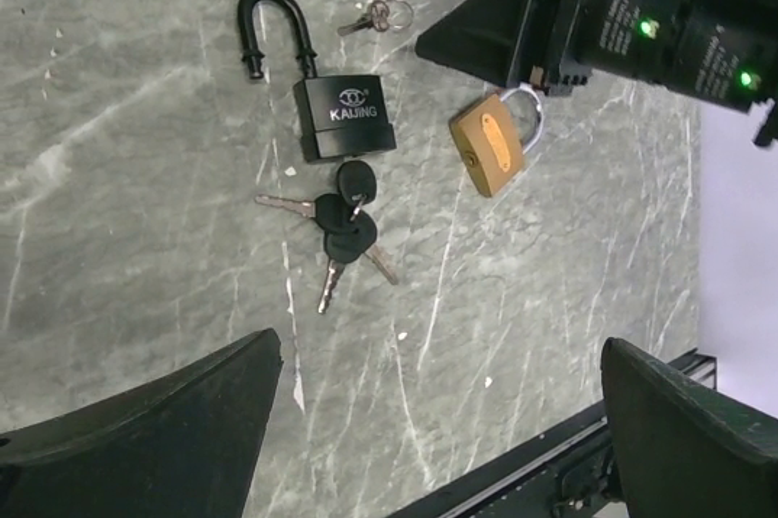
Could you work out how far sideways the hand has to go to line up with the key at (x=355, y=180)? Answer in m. 0.063 m left
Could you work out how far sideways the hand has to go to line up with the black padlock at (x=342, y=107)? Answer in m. 0.068 m left
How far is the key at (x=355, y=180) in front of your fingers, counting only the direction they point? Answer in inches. 7.6 in
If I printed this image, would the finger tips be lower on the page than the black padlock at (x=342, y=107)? yes
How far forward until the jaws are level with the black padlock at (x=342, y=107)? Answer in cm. 21.3 cm
